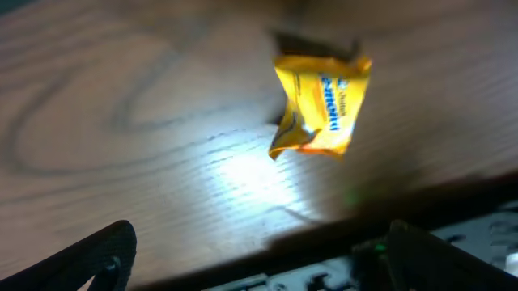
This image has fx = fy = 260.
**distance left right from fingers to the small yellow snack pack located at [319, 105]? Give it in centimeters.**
For the small yellow snack pack located at [319, 105]: 3.7 centimeters to the right.

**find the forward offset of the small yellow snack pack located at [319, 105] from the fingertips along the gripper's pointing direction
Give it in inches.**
Close to 3.2 inches.

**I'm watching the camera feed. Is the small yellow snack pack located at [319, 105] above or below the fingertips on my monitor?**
The small yellow snack pack located at [319, 105] appears above the fingertips in the frame.

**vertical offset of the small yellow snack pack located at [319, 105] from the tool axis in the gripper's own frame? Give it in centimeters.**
The up/down move of the end effector in its own frame that lines it up with the small yellow snack pack located at [319, 105] is 2.7 centimeters up.

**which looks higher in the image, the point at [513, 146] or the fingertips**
The point at [513, 146] is higher in the image.

